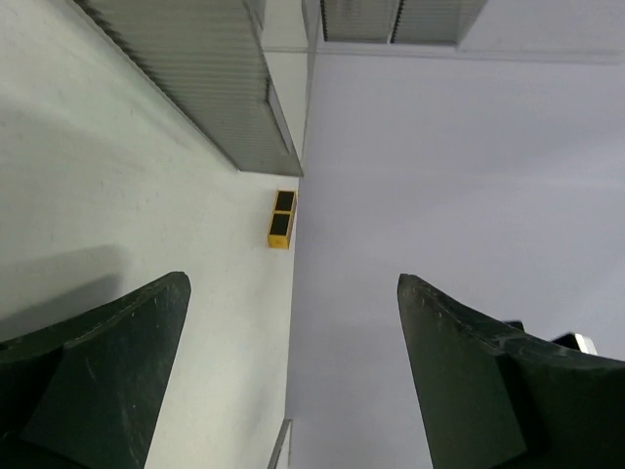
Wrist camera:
* **point (507, 237) z distance from camera:** 0.715m
* **nearer to lens (point (480, 315) / point (623, 193)):** point (480, 315)
* **closer to camera (point (136, 317) vs point (270, 220)):** point (136, 317)
* **point (475, 323) vs point (85, 132) nearer:** point (475, 323)
* **real distance point (507, 237) to point (480, 315):** 0.702m
* **true distance point (270, 220) to point (623, 193):** 0.672m
